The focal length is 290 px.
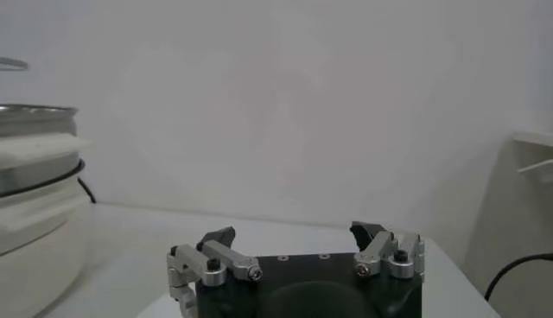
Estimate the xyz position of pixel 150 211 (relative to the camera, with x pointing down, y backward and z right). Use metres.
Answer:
(0.102, -0.619, -0.279)

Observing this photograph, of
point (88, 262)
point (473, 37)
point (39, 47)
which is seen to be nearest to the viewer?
point (88, 262)

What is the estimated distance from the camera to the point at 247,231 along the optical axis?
54.7 centimetres

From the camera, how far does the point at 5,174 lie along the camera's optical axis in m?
0.257

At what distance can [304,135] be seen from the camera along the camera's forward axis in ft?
1.795

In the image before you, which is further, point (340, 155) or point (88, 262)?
point (340, 155)

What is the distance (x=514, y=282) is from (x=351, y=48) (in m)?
0.511

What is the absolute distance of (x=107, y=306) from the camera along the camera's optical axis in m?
0.331

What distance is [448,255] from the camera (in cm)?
56.4

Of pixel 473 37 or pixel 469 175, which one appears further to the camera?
pixel 469 175

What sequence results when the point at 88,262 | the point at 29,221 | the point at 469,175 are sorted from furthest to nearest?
the point at 469,175 → the point at 88,262 → the point at 29,221

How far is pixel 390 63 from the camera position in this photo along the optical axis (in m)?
0.493

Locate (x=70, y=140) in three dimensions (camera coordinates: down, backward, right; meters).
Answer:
(-0.025, -0.297, -0.220)

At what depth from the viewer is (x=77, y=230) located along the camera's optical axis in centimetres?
36.0

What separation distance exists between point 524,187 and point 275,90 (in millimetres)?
480

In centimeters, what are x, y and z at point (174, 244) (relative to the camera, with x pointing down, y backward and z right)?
(13.6, -48.4, -17.7)

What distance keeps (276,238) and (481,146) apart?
1.327 ft

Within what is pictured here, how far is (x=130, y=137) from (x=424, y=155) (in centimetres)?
59.1

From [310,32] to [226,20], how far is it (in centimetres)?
15.4

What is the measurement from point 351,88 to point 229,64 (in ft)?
0.757

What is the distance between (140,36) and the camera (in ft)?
1.795

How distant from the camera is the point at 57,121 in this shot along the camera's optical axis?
30.5cm

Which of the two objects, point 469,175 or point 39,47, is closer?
point 469,175
